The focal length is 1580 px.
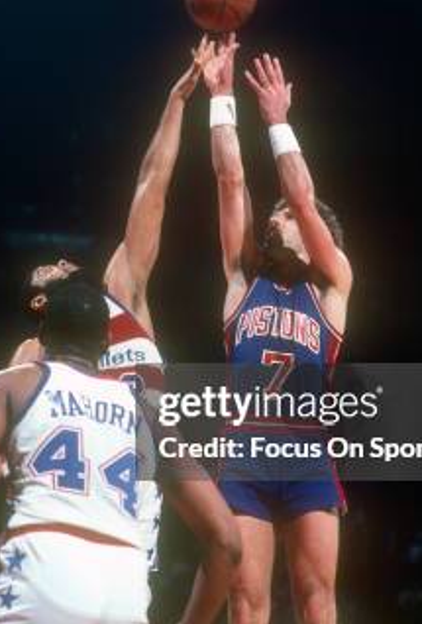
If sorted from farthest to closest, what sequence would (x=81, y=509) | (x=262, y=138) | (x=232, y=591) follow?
(x=262, y=138)
(x=232, y=591)
(x=81, y=509)

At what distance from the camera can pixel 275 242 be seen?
289 inches

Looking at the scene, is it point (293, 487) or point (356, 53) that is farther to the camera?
point (356, 53)

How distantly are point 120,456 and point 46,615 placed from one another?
0.51 metres

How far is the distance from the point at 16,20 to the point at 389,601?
7.63 meters

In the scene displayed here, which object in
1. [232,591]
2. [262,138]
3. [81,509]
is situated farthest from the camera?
[262,138]

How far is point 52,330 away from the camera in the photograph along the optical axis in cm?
481

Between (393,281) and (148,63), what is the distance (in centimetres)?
421

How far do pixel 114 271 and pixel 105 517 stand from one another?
9.79 ft

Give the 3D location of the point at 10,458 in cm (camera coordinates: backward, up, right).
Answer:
(-462, -42, -58)

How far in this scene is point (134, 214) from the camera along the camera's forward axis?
7.53m

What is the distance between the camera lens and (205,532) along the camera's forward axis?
488 centimetres

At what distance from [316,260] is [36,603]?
2.96 meters

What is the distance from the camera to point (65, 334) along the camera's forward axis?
4.79 metres

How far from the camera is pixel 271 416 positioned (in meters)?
6.96

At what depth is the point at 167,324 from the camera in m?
19.7

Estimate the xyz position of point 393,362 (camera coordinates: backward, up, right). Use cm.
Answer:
(-1949, -61, 224)

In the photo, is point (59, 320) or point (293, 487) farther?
point (293, 487)

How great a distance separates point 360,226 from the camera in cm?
1947

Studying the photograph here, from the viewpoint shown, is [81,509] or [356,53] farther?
[356,53]

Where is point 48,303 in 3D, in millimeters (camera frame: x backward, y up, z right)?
(-4889, 27, -502)

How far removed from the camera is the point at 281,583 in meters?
17.6

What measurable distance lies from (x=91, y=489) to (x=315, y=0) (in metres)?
12.9
